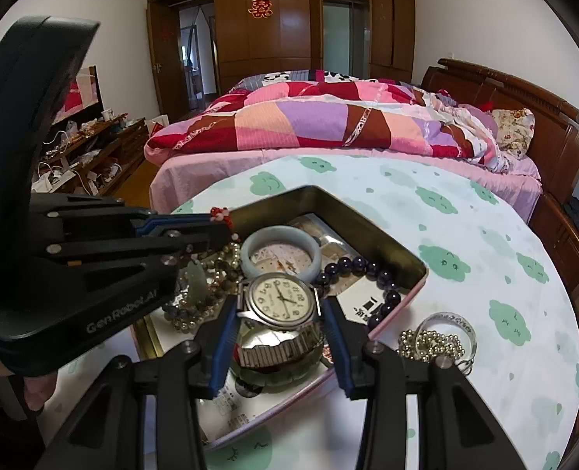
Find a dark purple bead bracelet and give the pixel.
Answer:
(368, 273)

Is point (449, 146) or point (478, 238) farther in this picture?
point (449, 146)

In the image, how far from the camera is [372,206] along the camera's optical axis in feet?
0.955

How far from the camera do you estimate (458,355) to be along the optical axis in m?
0.141

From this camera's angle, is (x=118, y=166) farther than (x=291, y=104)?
Yes

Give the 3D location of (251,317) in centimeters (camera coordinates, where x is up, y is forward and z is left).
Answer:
(-3.8, 10.3, 1.7)

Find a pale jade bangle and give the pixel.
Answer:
(281, 250)

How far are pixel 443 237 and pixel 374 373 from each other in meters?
0.243

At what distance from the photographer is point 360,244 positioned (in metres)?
0.221

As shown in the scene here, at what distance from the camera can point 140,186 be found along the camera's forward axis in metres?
1.566

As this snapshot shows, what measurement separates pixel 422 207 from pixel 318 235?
16.2 centimetres

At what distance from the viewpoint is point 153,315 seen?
0.159 meters

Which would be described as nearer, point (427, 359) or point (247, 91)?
point (427, 359)

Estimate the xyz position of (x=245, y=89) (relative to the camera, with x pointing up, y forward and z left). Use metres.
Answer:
(0.993, 1.382, 0.285)

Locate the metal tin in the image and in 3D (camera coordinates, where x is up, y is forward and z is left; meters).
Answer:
(364, 225), at (0.009, 0.206, -0.067)

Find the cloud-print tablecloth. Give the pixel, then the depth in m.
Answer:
(481, 248), 0.227 m

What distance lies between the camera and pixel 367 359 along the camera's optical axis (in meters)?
0.071

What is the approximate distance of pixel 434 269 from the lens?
0.213 metres

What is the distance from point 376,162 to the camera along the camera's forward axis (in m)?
0.373

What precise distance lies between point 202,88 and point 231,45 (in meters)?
1.846

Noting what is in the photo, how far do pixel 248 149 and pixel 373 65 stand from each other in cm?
281.9

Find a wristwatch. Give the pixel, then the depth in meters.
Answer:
(279, 297), 0.115 meters

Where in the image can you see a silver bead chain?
[430, 344]
